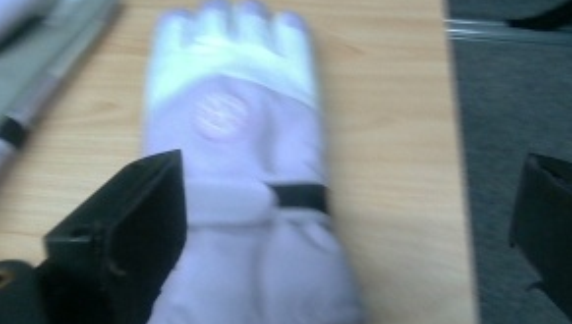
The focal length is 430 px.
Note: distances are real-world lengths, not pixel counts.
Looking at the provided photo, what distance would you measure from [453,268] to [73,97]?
0.877 ft

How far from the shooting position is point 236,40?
265 millimetres

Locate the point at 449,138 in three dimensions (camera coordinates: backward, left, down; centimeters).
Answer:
(-25.4, -9.9, -1.4)

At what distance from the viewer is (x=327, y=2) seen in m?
0.34

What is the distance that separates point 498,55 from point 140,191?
49.47 inches

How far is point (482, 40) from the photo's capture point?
3.863ft

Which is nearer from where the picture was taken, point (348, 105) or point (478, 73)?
point (348, 105)

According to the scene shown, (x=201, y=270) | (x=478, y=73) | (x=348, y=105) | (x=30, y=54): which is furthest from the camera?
(x=478, y=73)

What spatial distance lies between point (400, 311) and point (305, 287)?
54mm

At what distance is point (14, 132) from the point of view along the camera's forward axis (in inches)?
10.49

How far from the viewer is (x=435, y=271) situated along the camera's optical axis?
8.20 inches

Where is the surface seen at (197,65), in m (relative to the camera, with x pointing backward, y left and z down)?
(-0.249, 0.051, -0.056)

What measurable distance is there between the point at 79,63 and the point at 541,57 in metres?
1.18

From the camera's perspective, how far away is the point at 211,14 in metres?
0.29

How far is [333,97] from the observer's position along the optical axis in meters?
0.28

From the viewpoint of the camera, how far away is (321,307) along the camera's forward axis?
0.565 ft

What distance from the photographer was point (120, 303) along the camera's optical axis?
70 millimetres

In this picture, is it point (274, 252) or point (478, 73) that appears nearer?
point (274, 252)

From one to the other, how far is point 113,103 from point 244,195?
0.15 metres

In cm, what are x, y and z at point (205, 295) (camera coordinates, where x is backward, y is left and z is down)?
(-17.4, 3.2, 5.4)

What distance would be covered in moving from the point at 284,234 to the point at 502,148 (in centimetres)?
93.0

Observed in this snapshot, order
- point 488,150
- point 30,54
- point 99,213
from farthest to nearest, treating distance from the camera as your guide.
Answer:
point 488,150 > point 30,54 > point 99,213

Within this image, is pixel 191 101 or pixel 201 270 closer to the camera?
pixel 201 270
